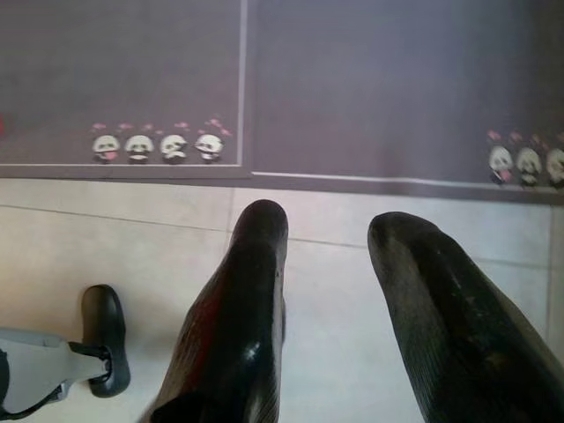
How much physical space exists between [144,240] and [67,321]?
0.205 m

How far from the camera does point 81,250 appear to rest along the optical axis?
66.6 cm

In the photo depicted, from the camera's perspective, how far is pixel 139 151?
674 millimetres

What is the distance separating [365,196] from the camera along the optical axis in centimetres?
65.1

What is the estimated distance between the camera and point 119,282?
0.656 metres

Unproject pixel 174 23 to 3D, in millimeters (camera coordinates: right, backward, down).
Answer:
(-209, -692, -359)

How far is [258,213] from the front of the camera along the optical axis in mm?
85

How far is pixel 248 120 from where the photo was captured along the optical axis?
0.667 m

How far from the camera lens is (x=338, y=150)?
2.152 feet

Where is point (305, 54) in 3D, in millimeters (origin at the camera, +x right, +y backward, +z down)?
(44, -672, -289)

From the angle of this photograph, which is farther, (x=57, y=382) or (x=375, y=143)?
(x=375, y=143)

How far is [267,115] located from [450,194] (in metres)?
0.364

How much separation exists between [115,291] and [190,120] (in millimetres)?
346

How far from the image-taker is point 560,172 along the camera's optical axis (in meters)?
0.638

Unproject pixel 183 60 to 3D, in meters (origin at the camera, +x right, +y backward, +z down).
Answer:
(-0.189, -0.684, -0.283)

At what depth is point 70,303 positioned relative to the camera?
0.658 meters

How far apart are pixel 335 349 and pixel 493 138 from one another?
476 mm

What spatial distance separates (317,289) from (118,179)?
42.5cm

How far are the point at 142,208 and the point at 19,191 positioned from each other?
247mm

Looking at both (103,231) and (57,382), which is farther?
(103,231)

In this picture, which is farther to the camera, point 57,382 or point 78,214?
point 78,214
